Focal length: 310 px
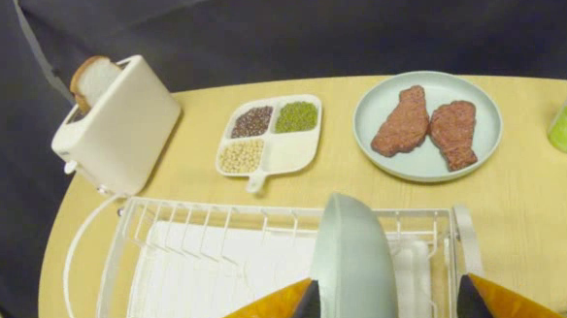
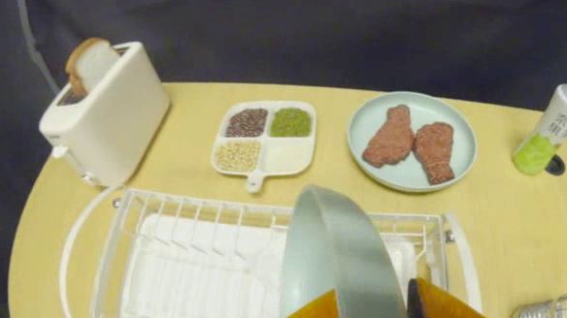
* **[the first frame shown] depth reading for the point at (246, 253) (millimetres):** 376
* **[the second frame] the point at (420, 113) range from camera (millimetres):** 521
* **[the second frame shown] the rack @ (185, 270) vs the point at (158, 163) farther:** point at (158, 163)
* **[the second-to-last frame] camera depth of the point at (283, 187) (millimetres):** 435
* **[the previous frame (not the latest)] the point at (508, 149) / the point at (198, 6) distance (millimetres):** 647
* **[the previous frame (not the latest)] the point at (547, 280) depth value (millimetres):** 223
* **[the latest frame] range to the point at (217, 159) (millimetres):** 513
